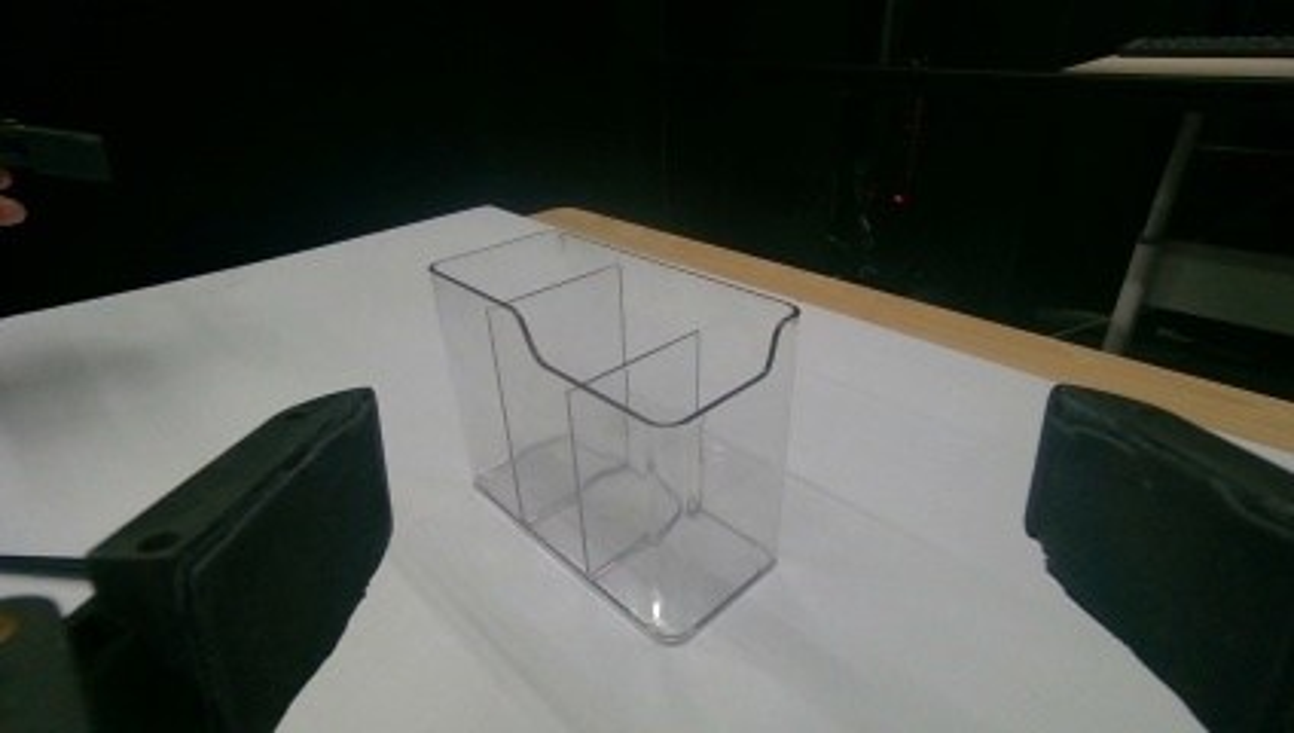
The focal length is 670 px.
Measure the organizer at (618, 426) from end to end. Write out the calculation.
True span ≈ 12.4 cm
Opposite edges: (589, 583), (619, 252)
Span in pixels = √((619 − 589)² + (583 − 252)²) = 332 px
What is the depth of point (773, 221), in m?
1.734
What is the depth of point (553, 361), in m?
0.253
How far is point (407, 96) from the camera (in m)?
0.820
